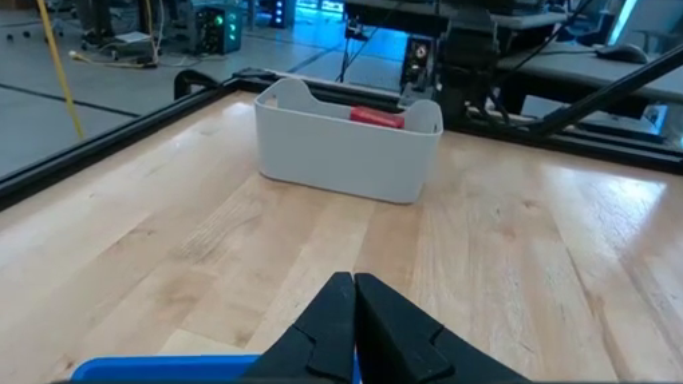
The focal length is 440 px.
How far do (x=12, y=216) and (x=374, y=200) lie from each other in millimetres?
339

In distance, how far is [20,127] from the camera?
2450mm

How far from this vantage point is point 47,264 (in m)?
0.308

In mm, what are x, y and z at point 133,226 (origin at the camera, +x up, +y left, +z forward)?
(-30, 182, 364)

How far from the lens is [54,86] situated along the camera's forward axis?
3.117 meters

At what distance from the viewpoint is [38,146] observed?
2.254m

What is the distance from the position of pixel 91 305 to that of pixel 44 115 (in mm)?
2967

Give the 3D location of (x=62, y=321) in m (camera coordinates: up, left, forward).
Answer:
(-0.085, 0.182, 0.265)

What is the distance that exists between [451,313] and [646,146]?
56.8 cm

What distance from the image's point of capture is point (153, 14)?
4118mm

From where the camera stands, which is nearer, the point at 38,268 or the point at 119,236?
the point at 38,268

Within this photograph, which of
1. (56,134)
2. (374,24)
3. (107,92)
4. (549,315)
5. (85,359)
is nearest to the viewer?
(85,359)

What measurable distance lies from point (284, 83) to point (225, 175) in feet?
0.463

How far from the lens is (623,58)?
1163mm

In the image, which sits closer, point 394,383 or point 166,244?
point 394,383

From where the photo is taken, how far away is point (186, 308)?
29.3 cm

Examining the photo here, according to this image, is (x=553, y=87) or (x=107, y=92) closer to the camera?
(x=553, y=87)

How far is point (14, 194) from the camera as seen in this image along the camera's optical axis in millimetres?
367

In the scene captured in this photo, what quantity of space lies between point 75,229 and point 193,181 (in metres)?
0.130

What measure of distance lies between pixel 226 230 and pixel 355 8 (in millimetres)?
959

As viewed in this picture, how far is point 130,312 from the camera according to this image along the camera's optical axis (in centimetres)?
28.2

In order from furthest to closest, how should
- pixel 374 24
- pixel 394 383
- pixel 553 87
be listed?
1. pixel 374 24
2. pixel 553 87
3. pixel 394 383

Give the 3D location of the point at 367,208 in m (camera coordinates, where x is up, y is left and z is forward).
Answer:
(-0.017, -0.026, 0.452)
